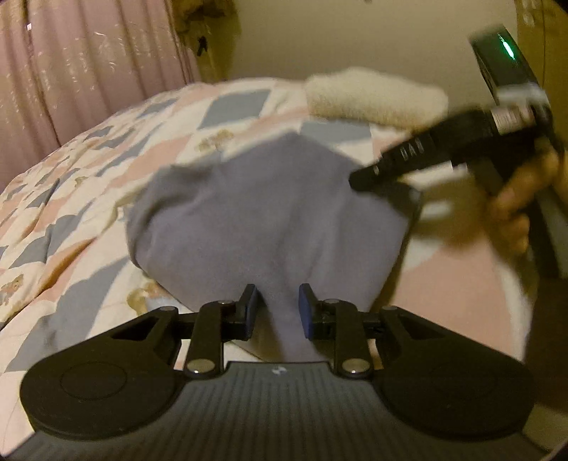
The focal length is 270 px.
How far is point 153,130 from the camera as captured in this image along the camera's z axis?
0.556m

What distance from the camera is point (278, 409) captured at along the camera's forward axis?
0.157 ft

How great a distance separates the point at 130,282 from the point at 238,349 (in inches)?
4.73

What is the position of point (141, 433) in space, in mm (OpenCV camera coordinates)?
(-27, 41, 34)

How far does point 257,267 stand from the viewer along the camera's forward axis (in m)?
0.166

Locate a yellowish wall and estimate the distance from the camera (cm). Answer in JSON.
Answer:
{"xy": [355, 35], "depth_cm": 110.9}

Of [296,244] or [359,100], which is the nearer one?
[296,244]

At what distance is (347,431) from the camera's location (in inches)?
1.56

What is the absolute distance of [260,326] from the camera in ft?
0.475

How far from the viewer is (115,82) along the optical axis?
1.296 m

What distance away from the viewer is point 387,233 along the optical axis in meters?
0.186

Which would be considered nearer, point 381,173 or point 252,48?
point 381,173

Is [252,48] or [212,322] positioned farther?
[252,48]

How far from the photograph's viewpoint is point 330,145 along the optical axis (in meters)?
0.364

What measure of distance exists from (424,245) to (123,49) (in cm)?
192.1

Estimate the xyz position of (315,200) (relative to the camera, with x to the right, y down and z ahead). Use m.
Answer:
(0.029, -0.020, 0.212)

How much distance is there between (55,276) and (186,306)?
255 millimetres

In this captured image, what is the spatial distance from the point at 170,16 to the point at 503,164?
2.016 meters
